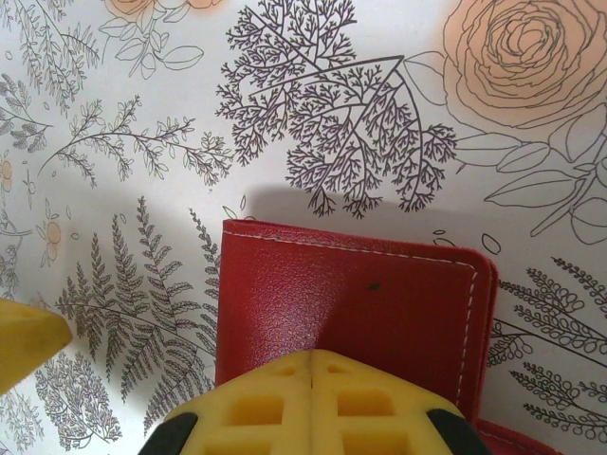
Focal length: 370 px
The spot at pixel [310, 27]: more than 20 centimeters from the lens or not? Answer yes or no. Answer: No.
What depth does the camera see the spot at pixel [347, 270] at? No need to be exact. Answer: Maybe 9 centimeters.
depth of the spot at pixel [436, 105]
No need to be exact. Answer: The depth is 9 centimeters.
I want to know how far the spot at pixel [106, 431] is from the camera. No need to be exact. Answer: The camera is 17 centimeters from the spot at pixel [106, 431].
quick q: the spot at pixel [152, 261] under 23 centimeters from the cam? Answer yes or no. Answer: Yes.
